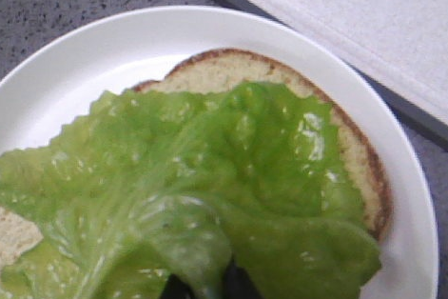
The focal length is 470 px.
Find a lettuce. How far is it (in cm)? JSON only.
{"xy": [158, 186], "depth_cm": 12.3}
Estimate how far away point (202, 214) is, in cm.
11.6
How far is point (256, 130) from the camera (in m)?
0.141
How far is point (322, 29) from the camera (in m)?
0.200
